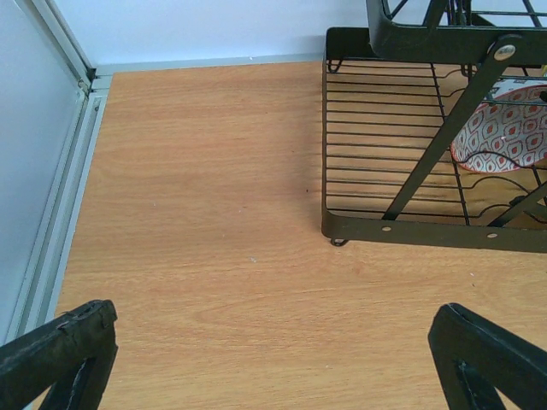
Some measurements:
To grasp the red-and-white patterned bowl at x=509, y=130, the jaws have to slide right.
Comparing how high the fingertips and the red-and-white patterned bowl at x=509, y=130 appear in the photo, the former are lower.
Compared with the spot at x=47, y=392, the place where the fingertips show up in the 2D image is higher.
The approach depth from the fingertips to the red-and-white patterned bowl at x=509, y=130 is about 29.8 centimetres.
